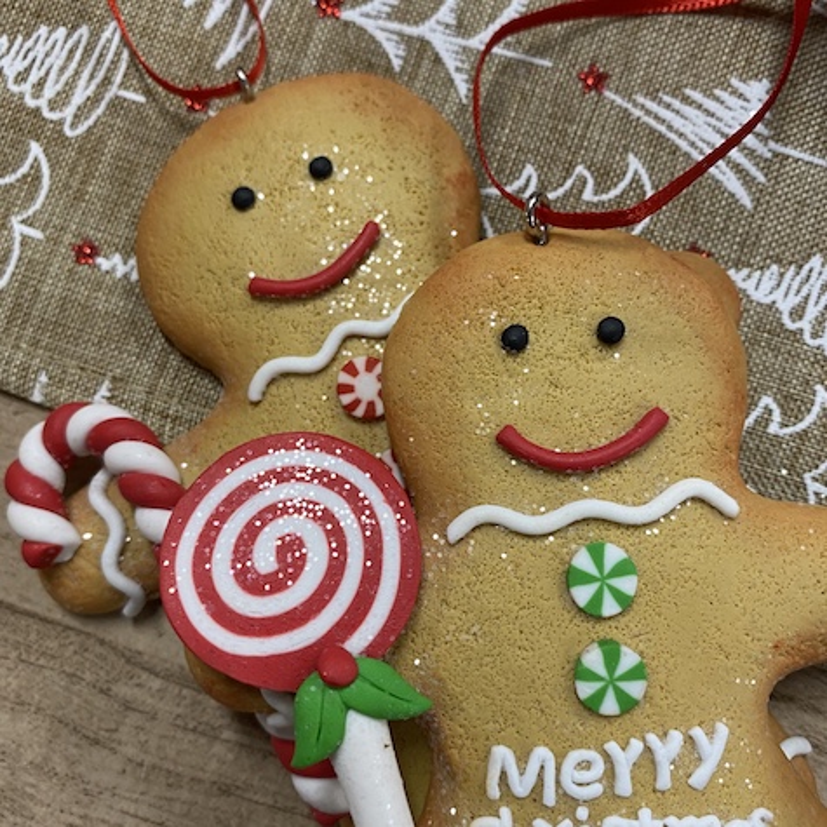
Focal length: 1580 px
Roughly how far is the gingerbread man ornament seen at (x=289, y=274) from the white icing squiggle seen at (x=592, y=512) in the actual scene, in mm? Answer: 53 millimetres
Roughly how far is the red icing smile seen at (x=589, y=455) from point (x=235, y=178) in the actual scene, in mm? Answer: 64 millimetres
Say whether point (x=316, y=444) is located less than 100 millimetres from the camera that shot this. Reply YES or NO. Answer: NO
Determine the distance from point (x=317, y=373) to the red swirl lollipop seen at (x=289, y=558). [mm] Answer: 31 millimetres
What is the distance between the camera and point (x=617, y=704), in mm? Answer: 185 millimetres
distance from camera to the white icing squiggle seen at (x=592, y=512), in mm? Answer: 187 millimetres
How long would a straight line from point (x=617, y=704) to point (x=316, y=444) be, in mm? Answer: 47 millimetres
